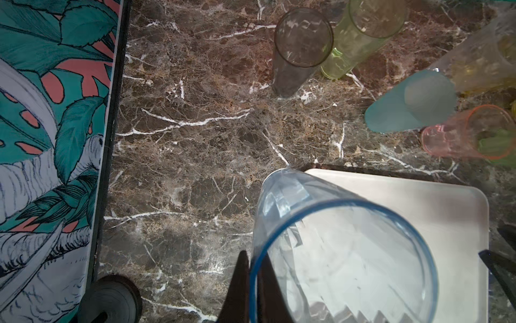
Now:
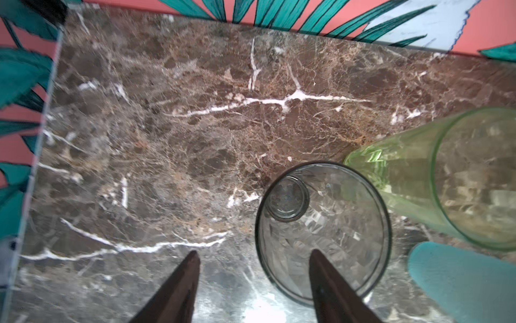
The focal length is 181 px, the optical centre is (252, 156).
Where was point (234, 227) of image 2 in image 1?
[254, 105]
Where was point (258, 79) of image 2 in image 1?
[263, 13]
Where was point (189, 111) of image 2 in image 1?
[220, 35]
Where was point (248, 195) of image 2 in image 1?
[262, 85]
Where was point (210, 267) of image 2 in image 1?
[241, 131]
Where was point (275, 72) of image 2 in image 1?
[273, 8]
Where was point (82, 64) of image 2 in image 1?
[147, 11]
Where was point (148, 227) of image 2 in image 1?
[199, 110]
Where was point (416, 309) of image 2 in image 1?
[371, 145]
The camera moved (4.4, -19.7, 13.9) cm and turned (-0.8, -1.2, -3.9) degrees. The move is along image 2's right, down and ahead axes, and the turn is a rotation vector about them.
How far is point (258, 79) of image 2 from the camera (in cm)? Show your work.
Match in image 1: (263, 13)
Lens distortion: small, but non-square pixels can throw off triangulation
Depth by eye: about 26.0 cm
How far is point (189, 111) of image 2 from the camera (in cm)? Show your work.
Match in image 1: (220, 35)
Lens distortion: small, but non-square pixels can throw off triangulation
Depth by eye: about 25.9 cm
